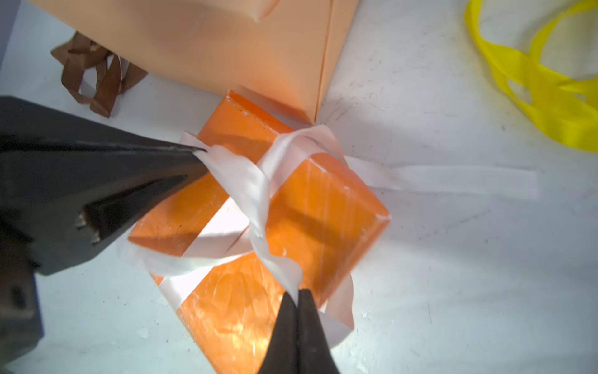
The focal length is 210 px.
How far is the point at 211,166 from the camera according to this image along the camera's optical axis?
0.391 feet

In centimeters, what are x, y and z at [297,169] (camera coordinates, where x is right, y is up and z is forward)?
(0.1, 0.7, 12.0)

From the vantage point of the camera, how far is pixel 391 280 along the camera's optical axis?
175mm

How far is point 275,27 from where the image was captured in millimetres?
98

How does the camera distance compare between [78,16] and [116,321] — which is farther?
[116,321]

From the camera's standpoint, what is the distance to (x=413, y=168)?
18.0 centimetres

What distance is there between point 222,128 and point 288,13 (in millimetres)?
75

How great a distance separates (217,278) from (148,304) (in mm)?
179

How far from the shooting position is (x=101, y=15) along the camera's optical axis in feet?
0.477

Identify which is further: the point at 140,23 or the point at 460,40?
the point at 460,40

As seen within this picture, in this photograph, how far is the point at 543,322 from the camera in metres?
0.146

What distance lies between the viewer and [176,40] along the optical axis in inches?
5.44

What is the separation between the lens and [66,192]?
7.4cm

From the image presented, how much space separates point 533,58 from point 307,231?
0.697 feet

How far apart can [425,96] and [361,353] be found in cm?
21.2

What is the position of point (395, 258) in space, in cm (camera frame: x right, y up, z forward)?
(8.4, -5.9, 17.6)

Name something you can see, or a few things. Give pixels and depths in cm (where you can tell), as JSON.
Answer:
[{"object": "loose brown ribbon", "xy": [97, 74]}, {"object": "white ribbon bow", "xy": [246, 175], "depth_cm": 11.3}, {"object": "small bright orange gift box", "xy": [324, 210], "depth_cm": 11.4}]

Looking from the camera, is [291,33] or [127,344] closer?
[291,33]
